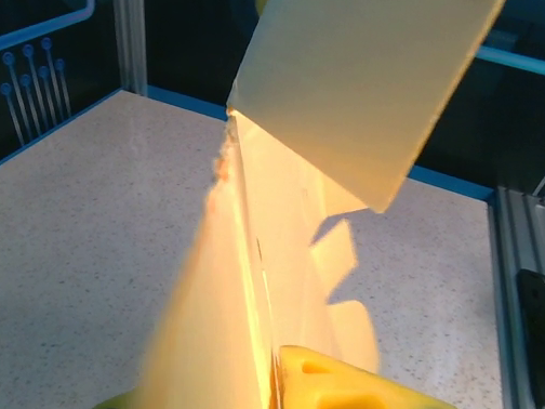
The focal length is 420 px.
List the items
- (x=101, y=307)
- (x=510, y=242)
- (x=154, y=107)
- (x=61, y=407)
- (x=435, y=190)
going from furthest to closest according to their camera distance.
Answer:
(x=154, y=107) → (x=435, y=190) → (x=510, y=242) → (x=101, y=307) → (x=61, y=407)

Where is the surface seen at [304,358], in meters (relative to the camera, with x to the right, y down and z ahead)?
(0.006, 0.030, 0.081)

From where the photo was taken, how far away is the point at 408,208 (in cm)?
66.0

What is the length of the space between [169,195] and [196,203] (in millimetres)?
43

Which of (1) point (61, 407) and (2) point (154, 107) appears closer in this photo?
(1) point (61, 407)

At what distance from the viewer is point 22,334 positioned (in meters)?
0.410

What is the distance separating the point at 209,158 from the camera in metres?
0.690

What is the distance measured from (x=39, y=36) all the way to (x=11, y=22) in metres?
0.053

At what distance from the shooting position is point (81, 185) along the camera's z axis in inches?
23.37

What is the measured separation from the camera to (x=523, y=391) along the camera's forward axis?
439 mm

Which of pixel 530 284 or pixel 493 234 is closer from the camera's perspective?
pixel 530 284

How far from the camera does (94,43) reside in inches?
29.29

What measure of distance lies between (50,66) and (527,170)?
31.56 inches

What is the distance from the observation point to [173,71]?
2.781 feet

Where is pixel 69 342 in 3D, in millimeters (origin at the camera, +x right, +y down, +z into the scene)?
(-202, 137, 411)

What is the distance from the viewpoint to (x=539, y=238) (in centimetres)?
64.3

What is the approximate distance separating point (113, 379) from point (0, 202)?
0.308 meters

